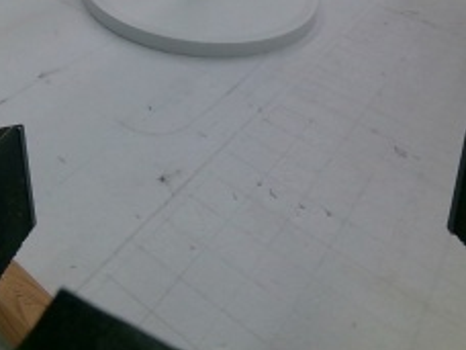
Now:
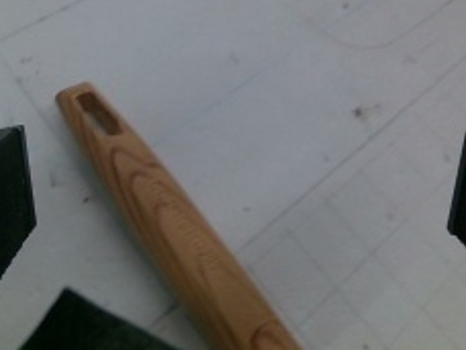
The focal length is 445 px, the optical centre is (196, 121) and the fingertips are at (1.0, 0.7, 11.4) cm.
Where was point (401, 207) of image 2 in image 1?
[201, 239]
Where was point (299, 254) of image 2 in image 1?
[118, 292]
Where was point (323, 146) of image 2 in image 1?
[135, 208]
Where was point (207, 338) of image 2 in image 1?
out of view
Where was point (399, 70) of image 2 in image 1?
[193, 144]
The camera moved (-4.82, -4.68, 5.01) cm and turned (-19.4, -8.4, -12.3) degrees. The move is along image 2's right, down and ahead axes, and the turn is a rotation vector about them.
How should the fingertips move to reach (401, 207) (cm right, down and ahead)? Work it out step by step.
Same point in image 1: (201, 239)
Lens distortion: small
Without the rotation = (201, 239) rotated by (19.4, 8.4, 12.3) degrees = (257, 92)
Parallax in x = 257 - 401 = -144 px
Pixels from centre = 257 - 196 = 61 px
Depth = (focal length * move right - pixels from centre * move ahead) / parallax = (445 * (-4.82) - 61 * 5.01) / (-144) = (-2144.9 - 305.61) / (-144) = -2450.51 / (-144) = 17.0 cm
Right of the camera = (x - centre x) * depth / focal length = (401 - 196) * 17.0 / 445 = 7.8 cm
Down from the camera = (y - centre y) * depth / focal length = (207 - 121) * 17.0 / 445 = 3.3 cm
From the fingertips = (right, down, depth) - fingertips = (7.8, 3.3, 17.0) - (1.0, 0.7, 11.4) = (6.8, 2.6, 5.6) cm
Between the fingers? no
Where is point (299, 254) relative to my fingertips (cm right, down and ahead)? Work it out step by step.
Same point in image 1: (118, 292)
Lens distortion: small
Without the rotation = (118, 292) rotated by (19.4, 8.4, 12.3) degrees = (171, 121)
Parallax in y = 121 - 254 = -133 px
Pixels from centre = 121 - 121 = 0 px
Depth = (focal length * move down - pixels from centre * move ahead) / parallax = (445 * (-4.68) - 0 * 5.01) / (-133) = (-2082.6 - 0) / (-133) = -2082.6 / (-133) = 15.7 cm
Right of the camera = (x - centre x) * depth / focal length = (299 - 196) * 15.7 / 445 = 3.6 cm
Down from the camera = (y - centre y) * depth / focal length = (254 - 121) * 15.7 / 445 = 4.7 cm
From the fingertips = (right, down, depth) - fingertips = (3.6, 4.7, 15.7) - (1.0, 0.7, 11.4) = (2.6, 4.0, 4.3) cm
Between the fingers? no
